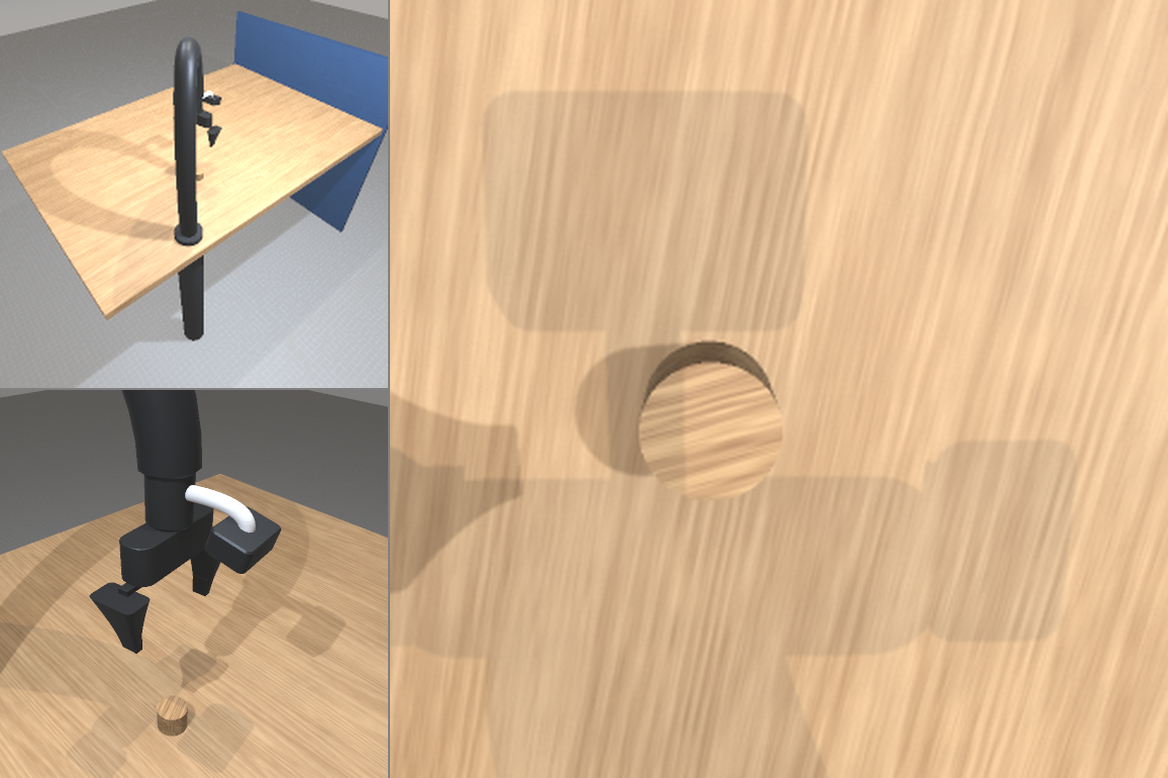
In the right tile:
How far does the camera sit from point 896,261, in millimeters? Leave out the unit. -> 271
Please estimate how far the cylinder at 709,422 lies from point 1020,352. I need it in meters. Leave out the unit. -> 0.094
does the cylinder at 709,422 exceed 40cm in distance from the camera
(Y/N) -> N
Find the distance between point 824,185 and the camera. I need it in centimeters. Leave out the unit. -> 26.4
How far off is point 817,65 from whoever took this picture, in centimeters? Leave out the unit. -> 25.7
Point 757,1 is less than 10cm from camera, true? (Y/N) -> N
